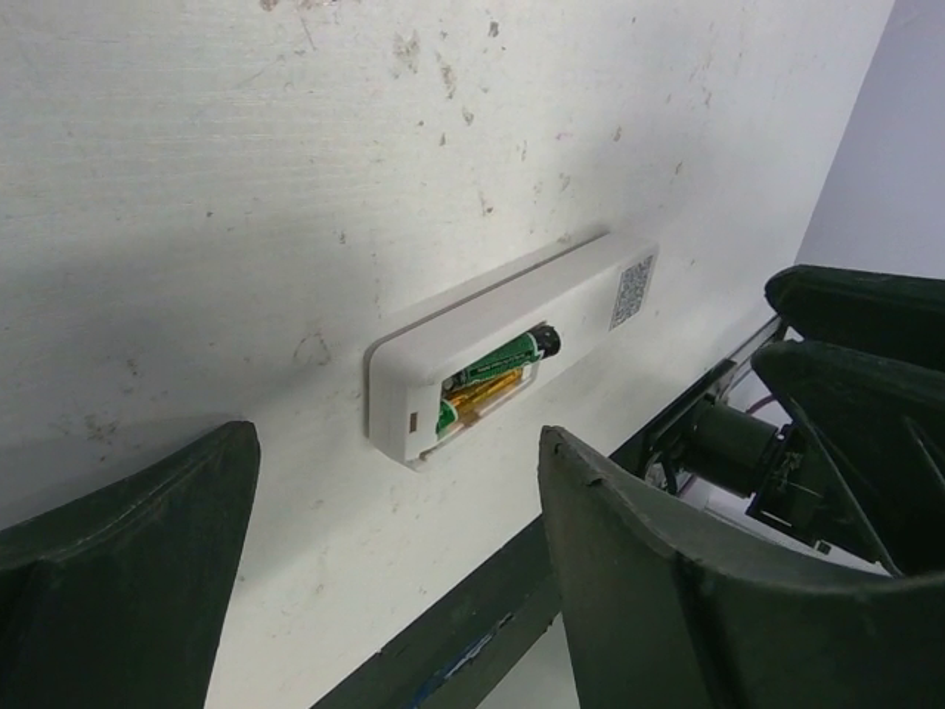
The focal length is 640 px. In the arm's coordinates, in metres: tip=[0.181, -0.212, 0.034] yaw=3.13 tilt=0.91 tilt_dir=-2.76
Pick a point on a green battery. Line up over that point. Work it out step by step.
Green battery: at (532, 346)
Going straight down, the gripper lands at: (313, 388)
Error right in the picture ≈ 0.066 m
Error up in the picture ≈ -0.008 m (measured parallel to the ground, though from here the point appears above the landing spot)
Picture right, in the arm's axes = (cos(yaw), sin(yaw)) = (cos(3.13), sin(3.13)) = (-1.000, 0.012)
Picture up, in the arm's axes = (-sin(yaw), cos(yaw)) = (-0.012, -1.000)
Move = error right · picture right + error up · picture up = 0.066 · (-1.000, 0.012) + (-0.008) · (-0.012, -1.000) = (-0.066, 0.009) m
Goal = tip + move = (0.181, -0.212) + (-0.066, 0.009) = (0.115, -0.203) m
Length of the move = √((-0.066)² + 0.009²) = 0.067 m
Already lined up (within 0.02 m)? 0.067 ≥ 0.02, so no
